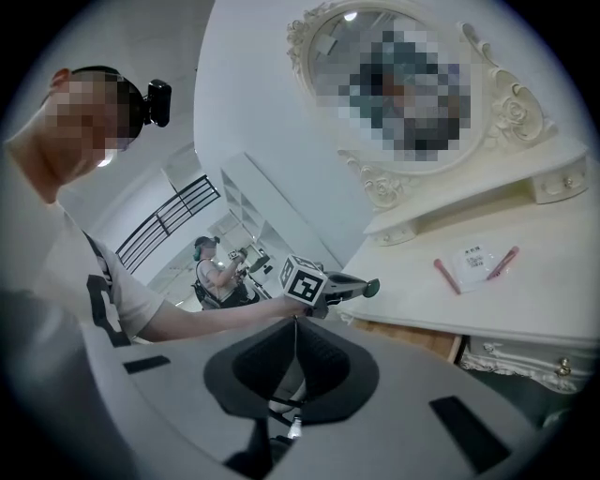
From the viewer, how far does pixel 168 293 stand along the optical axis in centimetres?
307.9

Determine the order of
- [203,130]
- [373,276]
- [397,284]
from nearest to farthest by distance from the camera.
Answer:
[397,284] < [373,276] < [203,130]

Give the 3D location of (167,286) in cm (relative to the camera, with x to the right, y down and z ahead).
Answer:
(-366.9, 112.7, 308.6)

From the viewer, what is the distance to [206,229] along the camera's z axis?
2835 mm

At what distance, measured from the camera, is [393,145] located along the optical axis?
371 mm

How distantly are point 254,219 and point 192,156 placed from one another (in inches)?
156.58

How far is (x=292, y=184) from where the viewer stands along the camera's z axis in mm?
963

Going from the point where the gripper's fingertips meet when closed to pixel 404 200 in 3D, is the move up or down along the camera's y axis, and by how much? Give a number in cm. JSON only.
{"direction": "up", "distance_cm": 22.6}

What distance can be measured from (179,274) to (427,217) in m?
4.803

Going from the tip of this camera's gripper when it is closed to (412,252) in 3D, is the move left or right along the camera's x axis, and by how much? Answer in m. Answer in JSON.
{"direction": "right", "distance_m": 0.361}

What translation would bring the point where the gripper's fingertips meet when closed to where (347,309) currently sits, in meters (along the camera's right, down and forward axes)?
(0.160, 0.142, 0.295)

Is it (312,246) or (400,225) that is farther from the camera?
(312,246)

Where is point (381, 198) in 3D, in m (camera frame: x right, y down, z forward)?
(0.338, -0.195, 0.508)

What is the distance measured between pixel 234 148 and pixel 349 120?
48.21 inches

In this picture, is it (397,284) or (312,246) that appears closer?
(397,284)

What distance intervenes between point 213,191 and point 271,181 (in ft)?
9.523

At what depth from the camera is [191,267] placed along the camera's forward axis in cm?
337.4

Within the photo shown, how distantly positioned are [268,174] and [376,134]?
2.953ft

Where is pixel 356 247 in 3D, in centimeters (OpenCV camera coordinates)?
(39.6, 1.0, 90.5)

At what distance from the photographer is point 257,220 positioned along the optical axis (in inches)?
51.05

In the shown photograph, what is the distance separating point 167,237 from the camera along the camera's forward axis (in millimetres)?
2569

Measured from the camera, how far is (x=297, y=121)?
55.9 cm

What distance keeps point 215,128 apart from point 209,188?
237.1 centimetres

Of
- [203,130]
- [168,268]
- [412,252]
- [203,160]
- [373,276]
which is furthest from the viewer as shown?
[168,268]

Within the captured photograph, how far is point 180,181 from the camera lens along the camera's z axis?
307.0 cm

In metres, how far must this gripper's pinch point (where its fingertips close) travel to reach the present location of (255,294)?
2.375

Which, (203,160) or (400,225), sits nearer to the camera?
(400,225)
